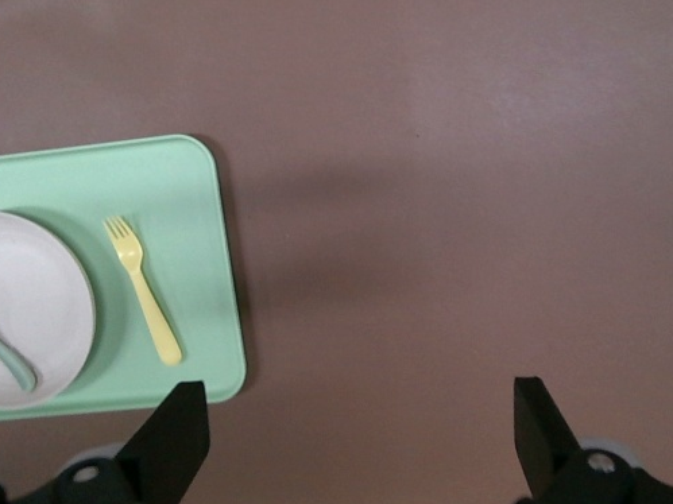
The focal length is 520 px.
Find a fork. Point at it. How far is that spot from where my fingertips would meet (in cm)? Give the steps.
Where the fingertips would meet: pixel (361, 386), depth: about 16.4 cm
Fork: pixel (144, 287), depth: about 51.2 cm
Forward = object depth - fingertip depth = 51.2 - 16.4 = 34.8 cm
Right of the fingertips: about -23.7 cm
Down from the fingertips: about 3.1 cm
Straight-line distance = sqrt(forward^2 + right^2 + down^2) = sqrt(34.8^2 + (-23.7)^2 + 3.1^2) = 42.2 cm
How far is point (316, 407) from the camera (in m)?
0.521
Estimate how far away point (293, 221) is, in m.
0.501
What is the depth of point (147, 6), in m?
0.485
